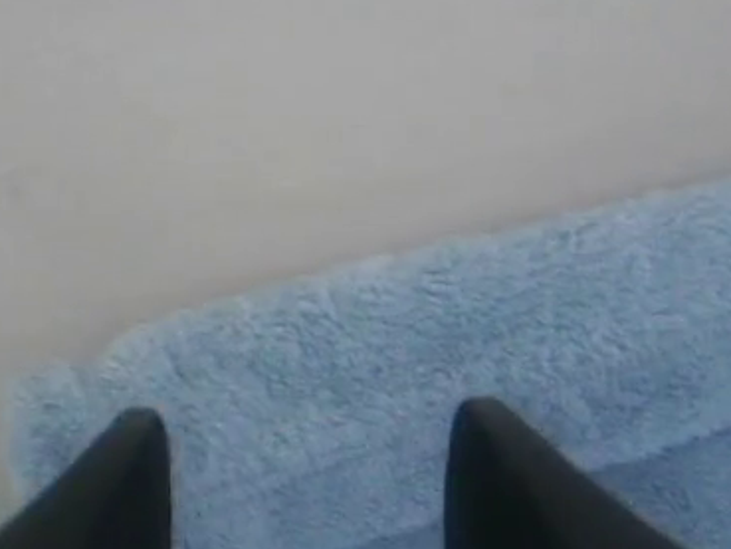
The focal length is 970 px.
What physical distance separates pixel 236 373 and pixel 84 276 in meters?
0.044

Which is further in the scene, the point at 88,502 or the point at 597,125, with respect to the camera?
the point at 597,125

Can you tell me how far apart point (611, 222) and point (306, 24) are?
0.288ft

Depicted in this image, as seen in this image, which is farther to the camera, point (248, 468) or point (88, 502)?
point (248, 468)

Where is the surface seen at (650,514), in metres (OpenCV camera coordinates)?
(0.061, 0.052, 0.217)

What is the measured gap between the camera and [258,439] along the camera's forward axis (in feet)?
0.726

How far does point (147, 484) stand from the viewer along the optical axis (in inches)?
4.07

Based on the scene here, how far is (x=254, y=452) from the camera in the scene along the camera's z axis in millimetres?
221

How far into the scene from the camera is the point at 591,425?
0.221 metres

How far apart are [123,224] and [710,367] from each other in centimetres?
13.8

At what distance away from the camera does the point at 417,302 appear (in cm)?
22.7

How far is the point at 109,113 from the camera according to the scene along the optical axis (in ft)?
0.779

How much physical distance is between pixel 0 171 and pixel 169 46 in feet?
0.170

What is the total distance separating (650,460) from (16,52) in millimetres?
180

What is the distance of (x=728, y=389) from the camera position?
0.725 ft

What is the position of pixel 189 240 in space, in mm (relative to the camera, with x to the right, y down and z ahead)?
(-42, -8, 231)

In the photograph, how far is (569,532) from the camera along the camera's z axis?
8.6 cm

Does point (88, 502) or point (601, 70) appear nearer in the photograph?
point (88, 502)

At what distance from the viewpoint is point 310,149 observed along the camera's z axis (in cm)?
23.4

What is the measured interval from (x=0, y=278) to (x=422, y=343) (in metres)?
0.102

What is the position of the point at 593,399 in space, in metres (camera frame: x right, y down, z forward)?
(0.050, 0.028, 0.222)
